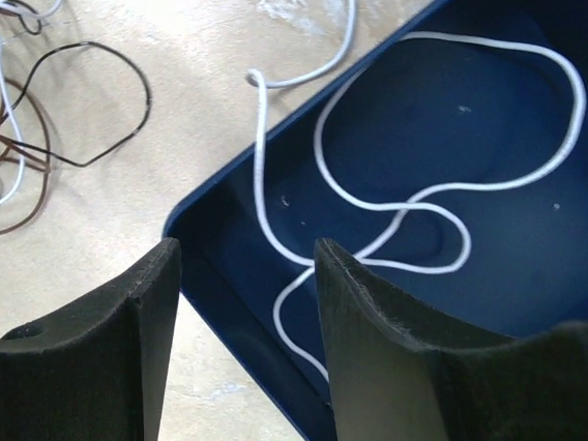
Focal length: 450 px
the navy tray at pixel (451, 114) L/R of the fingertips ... right
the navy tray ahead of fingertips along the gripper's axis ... 3.1 in
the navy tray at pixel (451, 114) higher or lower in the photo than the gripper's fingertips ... higher
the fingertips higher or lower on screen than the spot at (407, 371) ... higher
